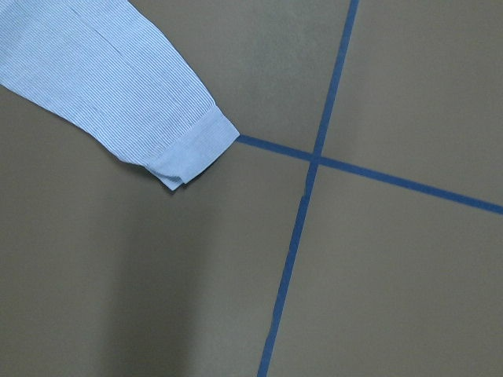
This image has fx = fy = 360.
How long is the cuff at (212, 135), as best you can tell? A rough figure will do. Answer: Maybe 102 millimeters.
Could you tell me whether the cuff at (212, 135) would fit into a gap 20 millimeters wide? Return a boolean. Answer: False
